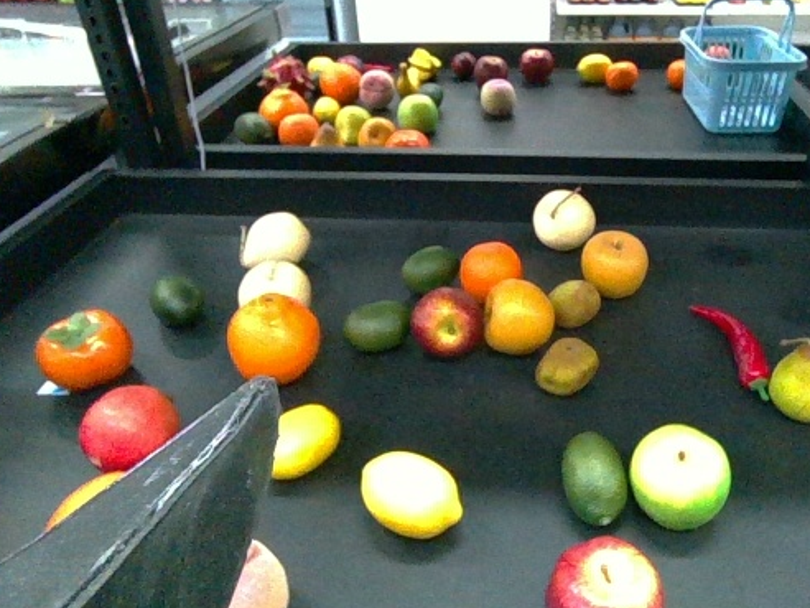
Identify whether the end effector should move up or down in the wrist image to point at the red apple.
A. up
B. down
B.
For the red apple, what's the left/right correction for the gripper?
A. 0.06 metres left
B. 0.06 metres right
B.
Distance from the jaw tips to the red apple along the approach axis?
A. 0.06 metres
B. 0.04 metres
C. 0.11 metres
D. 0.20 metres
D.
